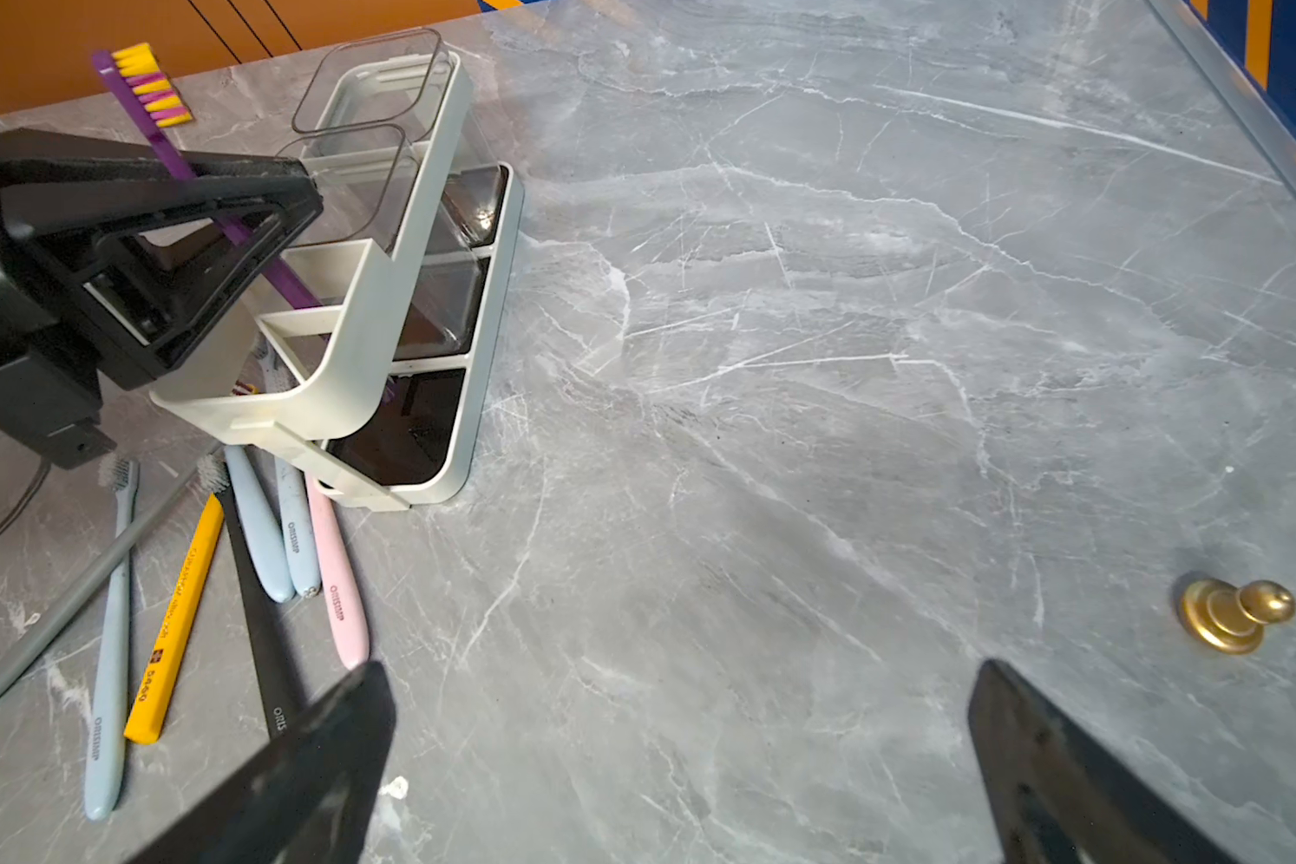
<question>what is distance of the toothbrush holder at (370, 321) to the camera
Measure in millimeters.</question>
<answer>250</answer>
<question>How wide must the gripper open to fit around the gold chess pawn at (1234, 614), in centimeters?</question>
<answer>2.4</answer>
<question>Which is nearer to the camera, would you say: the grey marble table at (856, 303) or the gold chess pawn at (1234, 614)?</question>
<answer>gold chess pawn</answer>
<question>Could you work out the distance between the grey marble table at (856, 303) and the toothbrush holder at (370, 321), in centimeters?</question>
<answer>24.6</answer>
